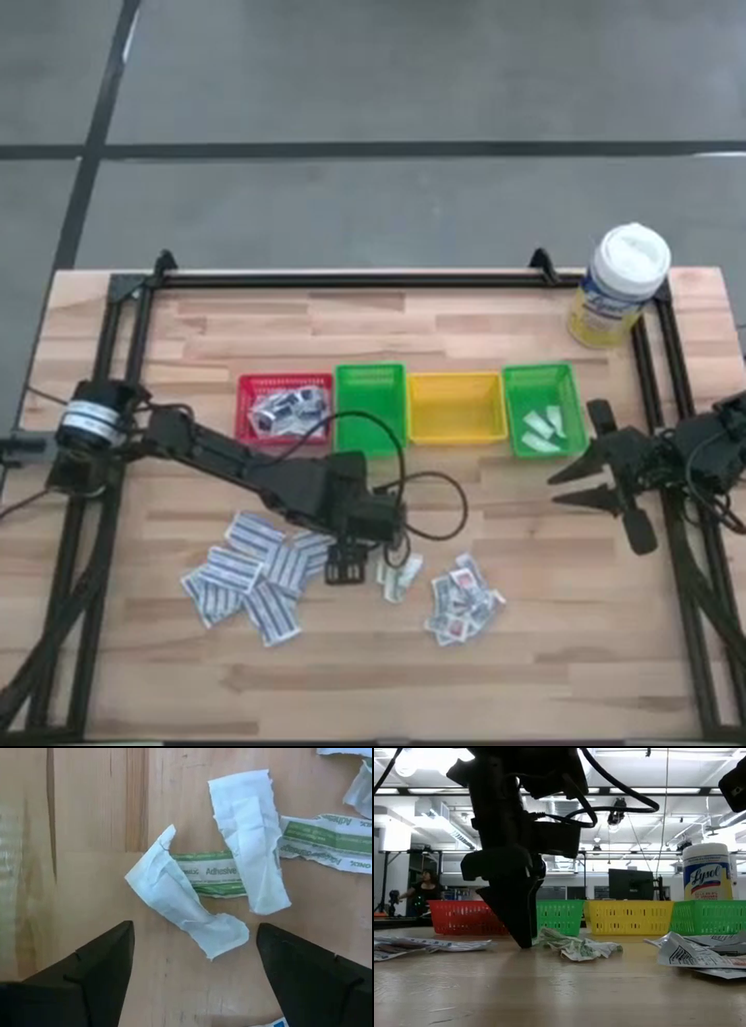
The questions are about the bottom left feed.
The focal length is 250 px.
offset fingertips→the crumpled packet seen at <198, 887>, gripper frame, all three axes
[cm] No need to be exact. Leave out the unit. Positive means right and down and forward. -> [0, -2, 1]
